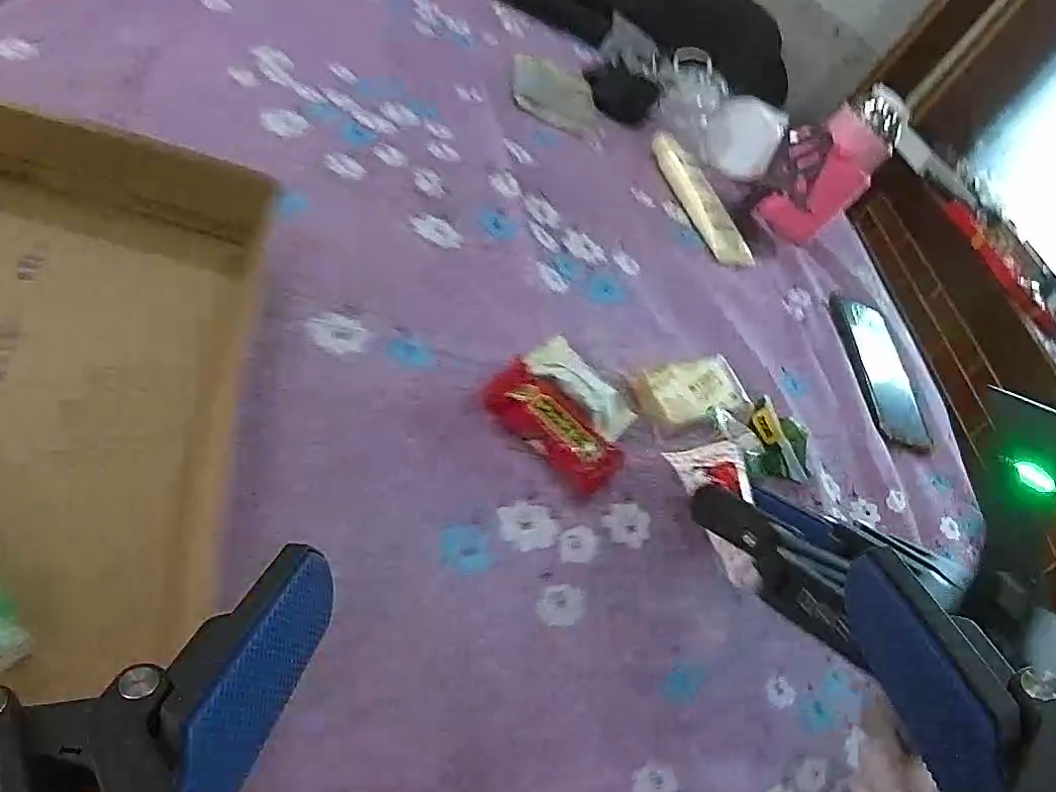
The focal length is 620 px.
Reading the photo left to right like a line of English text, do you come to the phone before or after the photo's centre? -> after
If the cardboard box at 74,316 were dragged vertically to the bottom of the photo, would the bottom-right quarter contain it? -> no
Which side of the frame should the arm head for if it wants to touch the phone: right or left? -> right
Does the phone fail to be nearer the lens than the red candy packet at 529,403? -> yes
